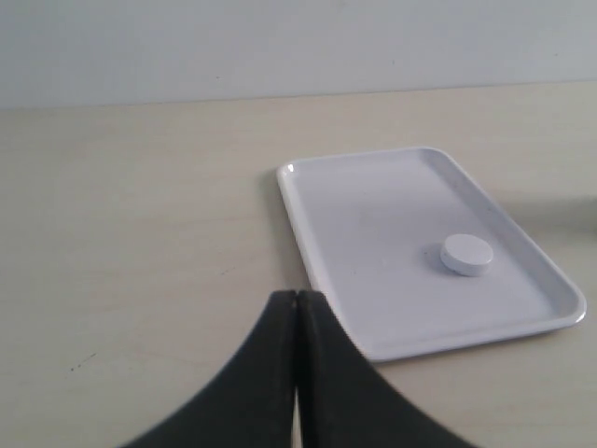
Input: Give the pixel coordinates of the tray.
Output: (373, 224)
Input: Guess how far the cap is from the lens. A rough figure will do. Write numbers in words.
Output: Three hundred sixty-six millimetres
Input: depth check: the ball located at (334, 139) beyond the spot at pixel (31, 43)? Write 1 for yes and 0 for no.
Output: Not in this picture
